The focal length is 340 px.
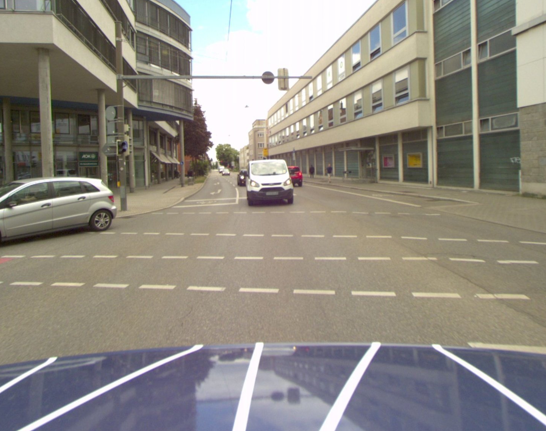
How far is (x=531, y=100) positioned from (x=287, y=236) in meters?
11.3

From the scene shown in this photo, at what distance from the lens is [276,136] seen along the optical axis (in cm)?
6639

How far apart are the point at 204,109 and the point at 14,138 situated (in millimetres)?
31341

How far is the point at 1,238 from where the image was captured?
25.7 feet

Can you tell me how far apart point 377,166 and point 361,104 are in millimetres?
6132

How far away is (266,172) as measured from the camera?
1685 centimetres

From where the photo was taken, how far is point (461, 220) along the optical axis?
34.3 ft

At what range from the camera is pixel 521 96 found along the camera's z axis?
43.4 feet

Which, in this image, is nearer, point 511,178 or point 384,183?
point 511,178

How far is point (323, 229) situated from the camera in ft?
30.9

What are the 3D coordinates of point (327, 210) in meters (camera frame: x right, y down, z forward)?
(2.01, -0.22, 13.05)

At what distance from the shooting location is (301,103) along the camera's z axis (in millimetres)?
45736

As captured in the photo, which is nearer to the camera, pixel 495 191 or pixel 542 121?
pixel 542 121

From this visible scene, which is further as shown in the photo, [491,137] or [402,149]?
[402,149]

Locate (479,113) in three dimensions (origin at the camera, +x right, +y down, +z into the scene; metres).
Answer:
(9.97, -4.95, 16.60)

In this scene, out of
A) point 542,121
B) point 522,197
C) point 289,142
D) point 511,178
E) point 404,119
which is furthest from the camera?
point 289,142

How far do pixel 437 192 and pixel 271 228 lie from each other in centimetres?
1257

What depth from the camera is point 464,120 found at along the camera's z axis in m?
17.9

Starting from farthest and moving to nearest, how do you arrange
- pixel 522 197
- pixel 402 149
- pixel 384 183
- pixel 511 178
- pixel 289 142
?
pixel 289 142, pixel 384 183, pixel 402 149, pixel 511 178, pixel 522 197

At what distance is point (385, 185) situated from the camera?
80.9 feet

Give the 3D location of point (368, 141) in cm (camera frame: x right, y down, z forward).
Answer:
(838, -661, 3005)

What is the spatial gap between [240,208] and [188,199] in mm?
6581

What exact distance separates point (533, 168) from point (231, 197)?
14355 millimetres
